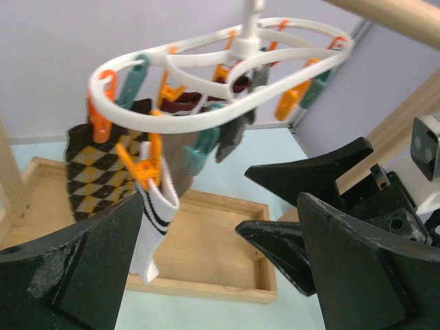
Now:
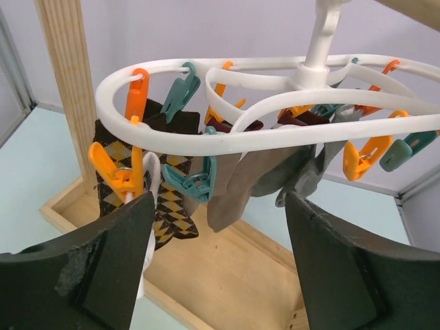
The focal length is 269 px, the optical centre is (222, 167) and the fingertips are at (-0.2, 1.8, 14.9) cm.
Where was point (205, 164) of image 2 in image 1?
[200, 139]
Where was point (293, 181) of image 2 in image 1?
[229, 136]
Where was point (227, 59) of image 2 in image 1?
[171, 44]
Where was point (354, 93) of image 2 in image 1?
[280, 53]
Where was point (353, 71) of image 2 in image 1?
[263, 35]
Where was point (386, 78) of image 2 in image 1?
[287, 36]
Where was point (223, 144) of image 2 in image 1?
[230, 113]
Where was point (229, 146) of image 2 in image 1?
[234, 114]
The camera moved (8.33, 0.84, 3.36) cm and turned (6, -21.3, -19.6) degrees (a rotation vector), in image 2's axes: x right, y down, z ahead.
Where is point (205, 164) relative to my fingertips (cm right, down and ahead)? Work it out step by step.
In image 1: (200, 139)
Lens distortion: small
Without the rotation = (200, 139) rotated by (-6, 21.3, 19.6) degrees = (307, 178)
Disparity in x = 307 − 205 = 102 px
Pixels from centre = 307 − 222 = 85 px
Depth = (focal length × move right − pixels from centre × move ahead) / disparity = (269 × 8.33 − 85 × 3.36) / 102 = (2240.77 − 285.6) / 102 = 1955.17 / 102 = 19.2 cm
Right of the camera = (x − centre x) × depth / focal length = (205 − 222) × 19.2 / 269 = -1.2 cm
Down from the camera = (y − centre y) × depth / focal length = (164 − 167) × 19.2 / 269 = -0.2 cm
From the fingertips = (right, down, depth) − fingertips = (-1.2, -0.2, 19.2) − (-0.2, 1.8, 14.9) = (-1.0, -2.0, 4.3) cm
Between the fingers? no
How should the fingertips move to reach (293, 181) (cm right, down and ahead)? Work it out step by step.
In image 1: (229, 136)
Lens distortion: small
Without the rotation = (229, 136) rotated by (-6, 21.3, 19.6) degrees = (339, 185)
Disparity in x = 339 − 293 = 46 px
Pixels from centre = 339 − 222 = 117 px
Depth = (focal length × move right − pixels from centre × move ahead) / disparity = (269 × 8.33 − 117 × 3.36) / 46 = (2240.77 − 393.12) / 46 = 1847.65 / 46 = 40.2 cm
Right of the camera = (x − centre x) × depth / focal length = (293 − 222) × 40.2 / 269 = 10.6 cm
Down from the camera = (y − centre y) × depth / focal length = (181 − 167) × 40.2 / 269 = 2.1 cm
From the fingertips = (right, down, depth) − fingertips = (10.6, 2.1, 40.2) − (-0.2, 1.8, 14.9) = (10.8, 0.3, 25.3) cm
Between the fingers? no
